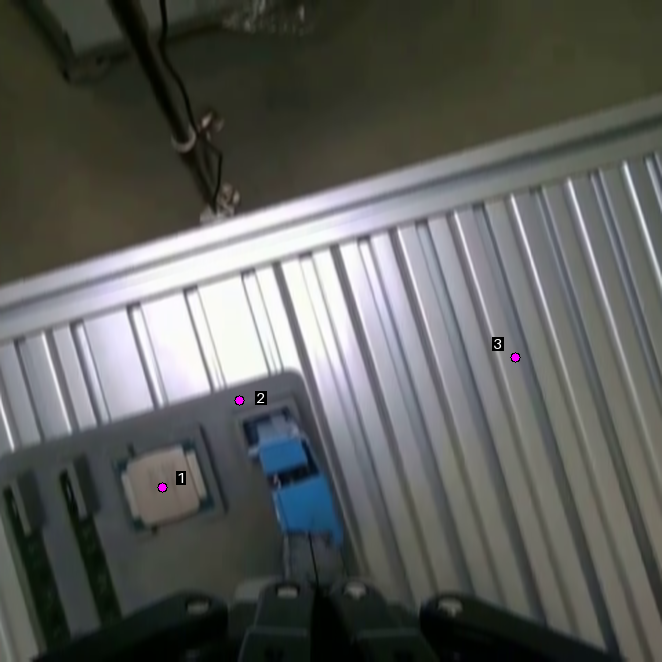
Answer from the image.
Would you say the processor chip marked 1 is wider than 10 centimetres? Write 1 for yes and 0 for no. 0
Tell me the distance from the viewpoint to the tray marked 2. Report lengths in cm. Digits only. 35
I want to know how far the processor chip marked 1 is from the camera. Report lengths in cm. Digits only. 33
